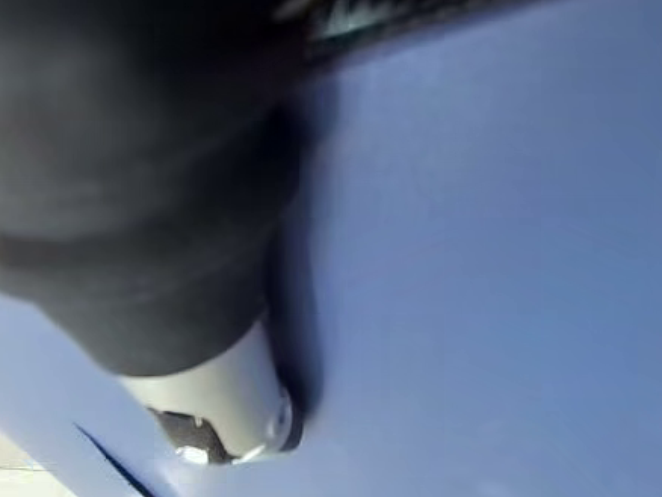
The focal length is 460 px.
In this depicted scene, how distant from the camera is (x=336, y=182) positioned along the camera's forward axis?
0.071 meters

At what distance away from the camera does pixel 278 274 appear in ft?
0.280

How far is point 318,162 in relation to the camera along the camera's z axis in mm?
71

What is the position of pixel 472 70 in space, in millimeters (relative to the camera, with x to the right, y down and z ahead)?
(17, -21, 59)

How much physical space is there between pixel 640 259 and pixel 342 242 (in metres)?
0.043

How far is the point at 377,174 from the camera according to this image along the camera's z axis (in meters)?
0.068

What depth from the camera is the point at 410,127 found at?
0.064 metres

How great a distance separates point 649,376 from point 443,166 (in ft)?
0.157

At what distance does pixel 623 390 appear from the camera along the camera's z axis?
0.074 metres

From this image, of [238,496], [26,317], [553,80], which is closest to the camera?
[553,80]

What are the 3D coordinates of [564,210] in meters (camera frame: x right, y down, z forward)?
(0.031, -0.005, 0.062)

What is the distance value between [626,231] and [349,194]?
0.038m

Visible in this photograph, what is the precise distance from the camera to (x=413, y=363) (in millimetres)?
85

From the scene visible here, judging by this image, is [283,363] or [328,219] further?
[283,363]

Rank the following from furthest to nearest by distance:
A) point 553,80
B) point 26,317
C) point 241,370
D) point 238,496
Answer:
point 238,496
point 26,317
point 241,370
point 553,80

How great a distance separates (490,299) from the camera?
0.238ft

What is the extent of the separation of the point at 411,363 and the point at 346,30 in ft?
0.182

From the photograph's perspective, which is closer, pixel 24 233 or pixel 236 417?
pixel 24 233

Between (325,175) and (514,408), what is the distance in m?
0.055

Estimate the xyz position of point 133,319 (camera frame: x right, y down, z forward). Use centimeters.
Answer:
(-3.0, 1.1, 7.0)

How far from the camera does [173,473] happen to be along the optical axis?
0.478 feet

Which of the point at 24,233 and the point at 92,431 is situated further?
the point at 92,431

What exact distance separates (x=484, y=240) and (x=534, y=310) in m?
0.014
